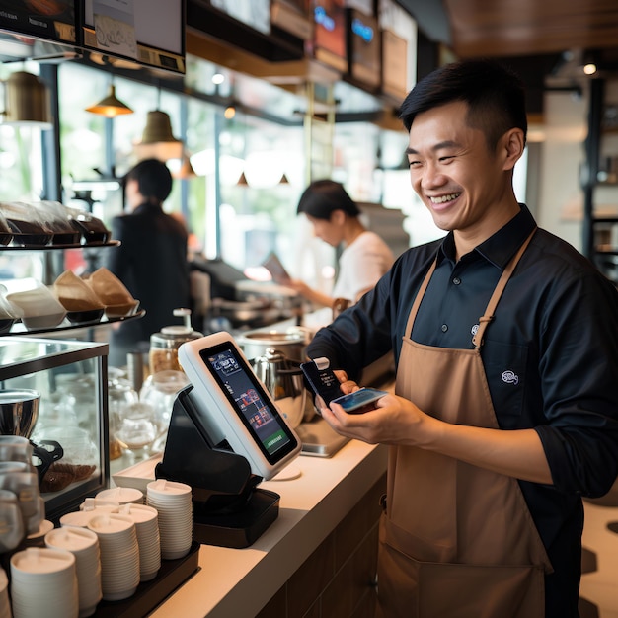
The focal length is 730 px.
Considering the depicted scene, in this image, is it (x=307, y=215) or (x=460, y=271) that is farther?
(x=307, y=215)

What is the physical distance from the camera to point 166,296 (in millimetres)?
4238

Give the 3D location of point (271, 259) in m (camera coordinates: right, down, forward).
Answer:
(-0.20, -0.27, 3.91)

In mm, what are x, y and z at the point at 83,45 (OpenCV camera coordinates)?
(-529, -617, 1705)

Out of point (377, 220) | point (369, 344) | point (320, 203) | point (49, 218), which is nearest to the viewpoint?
point (49, 218)

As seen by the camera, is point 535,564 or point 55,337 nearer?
point 535,564

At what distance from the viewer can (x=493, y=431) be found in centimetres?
139

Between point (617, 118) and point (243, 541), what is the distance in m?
7.92

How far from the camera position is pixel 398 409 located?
1397mm

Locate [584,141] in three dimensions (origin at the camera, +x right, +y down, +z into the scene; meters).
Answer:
(3.24, -1.96, 8.53)

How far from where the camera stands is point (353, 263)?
12.3 ft

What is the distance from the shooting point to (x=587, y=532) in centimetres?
318

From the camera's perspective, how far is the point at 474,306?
1523 millimetres

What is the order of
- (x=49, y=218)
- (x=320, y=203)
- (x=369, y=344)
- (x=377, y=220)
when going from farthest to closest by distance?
(x=377, y=220) → (x=320, y=203) → (x=369, y=344) → (x=49, y=218)

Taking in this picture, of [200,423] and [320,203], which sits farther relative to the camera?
[320,203]

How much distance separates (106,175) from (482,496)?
368 cm

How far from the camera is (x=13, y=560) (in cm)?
102

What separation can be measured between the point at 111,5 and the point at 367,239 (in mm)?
2143

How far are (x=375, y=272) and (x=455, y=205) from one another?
2180 mm

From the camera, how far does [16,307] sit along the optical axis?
1480 mm

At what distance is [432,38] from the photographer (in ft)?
22.6

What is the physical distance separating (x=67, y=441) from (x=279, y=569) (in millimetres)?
535

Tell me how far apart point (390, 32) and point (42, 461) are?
15.3 ft
